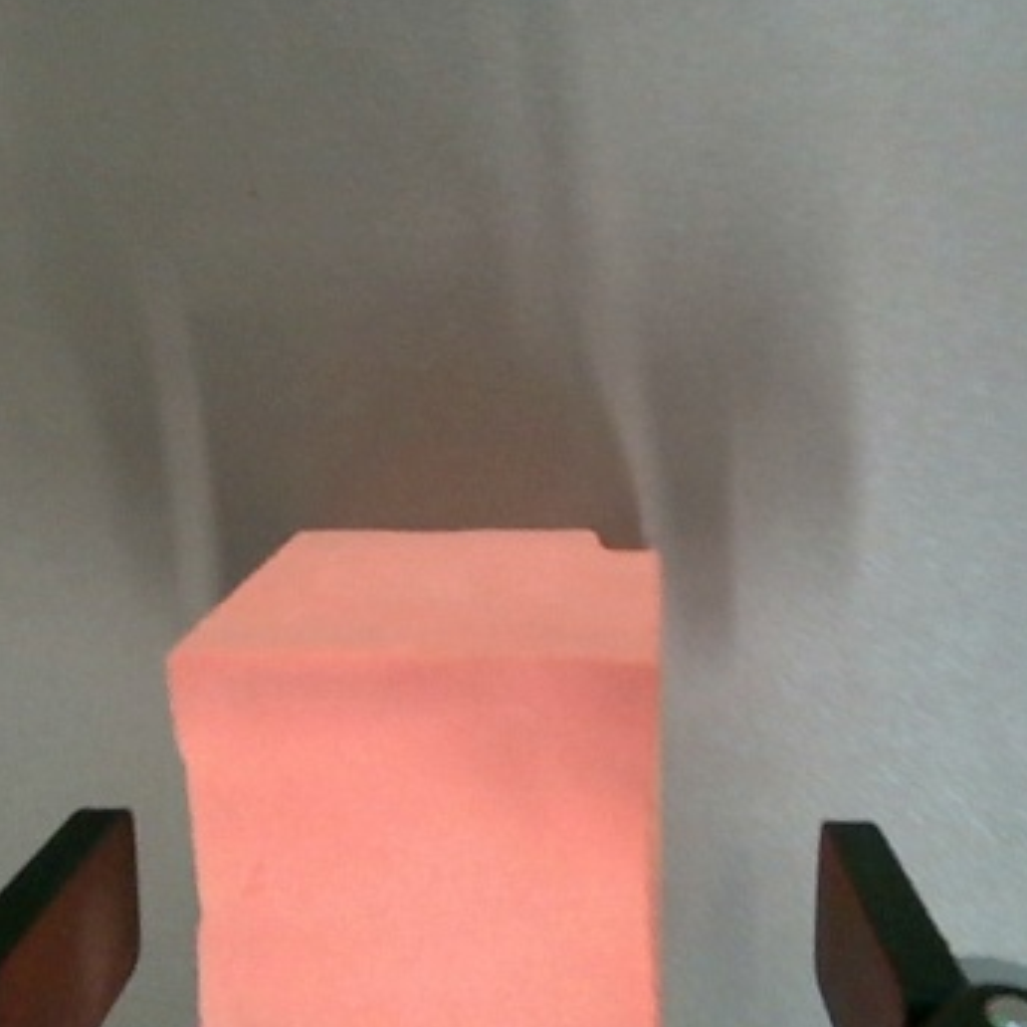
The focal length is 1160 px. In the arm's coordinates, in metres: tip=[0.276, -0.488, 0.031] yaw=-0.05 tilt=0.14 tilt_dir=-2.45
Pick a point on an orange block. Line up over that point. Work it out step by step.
Orange block: pixel (413, 715)
Where the gripper would land: (480, 880)
Error right in the image ≈ -0.004 m
Error up in the image ≈ 0.034 m
Image right, in the arm's axes = (cos(yaw), sin(yaw)) = (cos(-0.05), sin(-0.05)) = (0.999, -0.050)
Image up, in the arm's axes = (-sin(yaw), cos(yaw)) = (0.050, 0.999)
Move = error right × image right + error up × image up = -0.004 × (0.999, -0.050) + 0.034 × (0.050, 0.999) = (-0.002, 0.034) m
Target = tip + move = (0.276, -0.488) + (-0.002, 0.034) = (0.274, -0.454) m
Length of the move = √((-0.002)² + 0.034²) = 0.034 m
Already lined up (within 0.02 m)? 0.034 ≥ 0.02, so no
